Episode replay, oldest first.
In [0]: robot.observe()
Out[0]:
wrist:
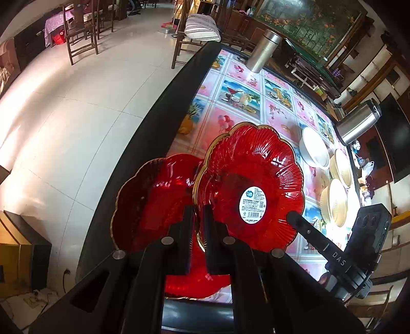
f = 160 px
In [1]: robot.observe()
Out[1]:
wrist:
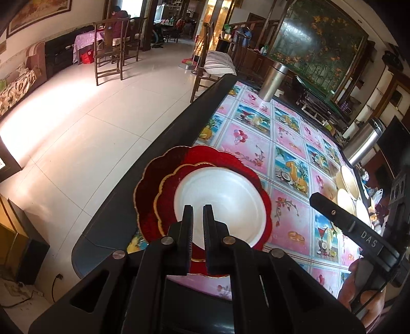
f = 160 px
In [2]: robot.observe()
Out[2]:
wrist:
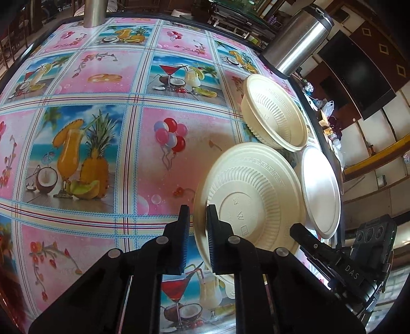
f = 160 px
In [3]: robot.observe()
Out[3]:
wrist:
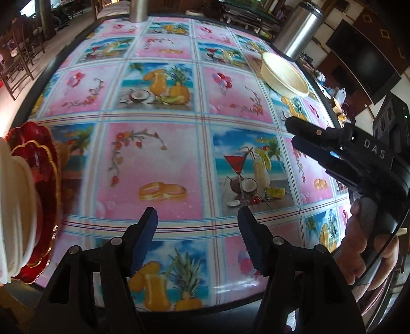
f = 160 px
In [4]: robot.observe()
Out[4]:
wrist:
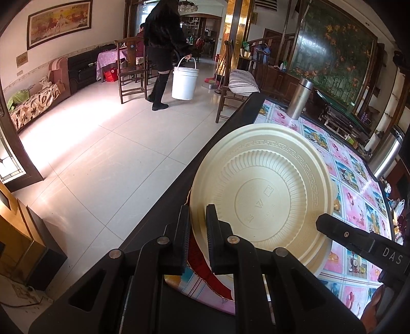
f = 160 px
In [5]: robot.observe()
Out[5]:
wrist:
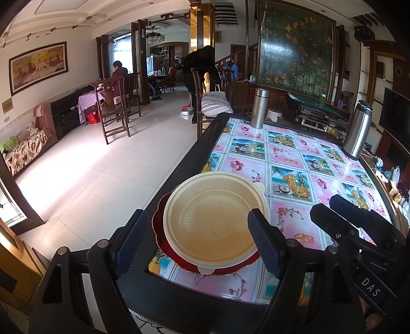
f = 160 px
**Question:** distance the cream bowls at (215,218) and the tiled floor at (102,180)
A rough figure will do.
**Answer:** 169 centimetres

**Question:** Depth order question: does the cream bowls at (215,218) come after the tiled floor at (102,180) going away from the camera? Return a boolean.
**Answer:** False

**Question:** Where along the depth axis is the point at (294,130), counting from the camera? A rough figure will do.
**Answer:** 70 centimetres

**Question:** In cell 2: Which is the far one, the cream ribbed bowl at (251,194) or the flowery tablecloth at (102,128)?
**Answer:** The cream ribbed bowl

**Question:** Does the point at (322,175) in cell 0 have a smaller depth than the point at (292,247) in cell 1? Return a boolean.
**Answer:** False

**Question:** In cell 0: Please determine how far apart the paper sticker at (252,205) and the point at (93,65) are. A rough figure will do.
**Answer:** 220 centimetres

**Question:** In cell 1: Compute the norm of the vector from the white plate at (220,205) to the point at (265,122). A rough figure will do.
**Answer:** 39 centimetres

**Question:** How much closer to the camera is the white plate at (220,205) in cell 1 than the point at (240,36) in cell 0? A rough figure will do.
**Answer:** 135 centimetres

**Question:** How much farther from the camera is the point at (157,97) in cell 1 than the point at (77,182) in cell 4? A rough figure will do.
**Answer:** 71 centimetres

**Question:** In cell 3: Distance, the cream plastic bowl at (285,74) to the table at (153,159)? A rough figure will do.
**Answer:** 41 centimetres

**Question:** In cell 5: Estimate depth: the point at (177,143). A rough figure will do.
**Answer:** 219 centimetres

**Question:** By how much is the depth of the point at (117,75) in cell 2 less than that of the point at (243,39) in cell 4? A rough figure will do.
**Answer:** 212 centimetres

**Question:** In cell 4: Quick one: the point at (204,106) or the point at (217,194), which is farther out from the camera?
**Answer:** The point at (204,106)

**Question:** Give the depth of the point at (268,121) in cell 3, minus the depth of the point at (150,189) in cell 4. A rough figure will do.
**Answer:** -90 centimetres

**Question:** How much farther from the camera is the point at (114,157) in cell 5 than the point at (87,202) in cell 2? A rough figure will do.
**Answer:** 177 centimetres

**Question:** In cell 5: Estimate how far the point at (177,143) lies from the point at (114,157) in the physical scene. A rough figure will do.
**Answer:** 90 centimetres

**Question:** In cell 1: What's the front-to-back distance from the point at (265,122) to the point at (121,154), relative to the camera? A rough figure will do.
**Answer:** 71 centimetres

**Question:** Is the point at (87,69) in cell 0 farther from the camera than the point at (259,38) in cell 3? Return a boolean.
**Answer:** True

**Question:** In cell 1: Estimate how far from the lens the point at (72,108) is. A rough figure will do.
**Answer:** 137 centimetres

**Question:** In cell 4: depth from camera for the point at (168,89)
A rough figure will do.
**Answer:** 256 centimetres

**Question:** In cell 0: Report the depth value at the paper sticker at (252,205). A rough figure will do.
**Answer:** 18 centimetres

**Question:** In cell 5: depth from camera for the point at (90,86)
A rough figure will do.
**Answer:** 333 centimetres

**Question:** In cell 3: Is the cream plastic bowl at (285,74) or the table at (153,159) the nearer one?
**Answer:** The table

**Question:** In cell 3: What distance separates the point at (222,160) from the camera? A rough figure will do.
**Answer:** 21 centimetres

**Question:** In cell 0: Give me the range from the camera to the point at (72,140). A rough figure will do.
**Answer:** 97 centimetres

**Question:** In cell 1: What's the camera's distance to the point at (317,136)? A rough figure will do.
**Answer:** 57 centimetres

